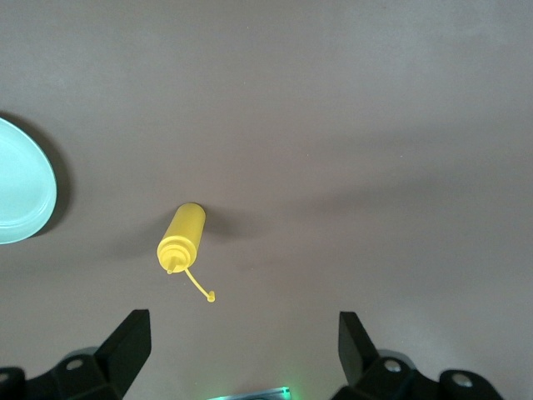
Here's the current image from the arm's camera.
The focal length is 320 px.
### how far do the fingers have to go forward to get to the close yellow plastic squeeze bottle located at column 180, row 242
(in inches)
9 inches

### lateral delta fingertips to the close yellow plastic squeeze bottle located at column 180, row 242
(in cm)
left 9 centimetres

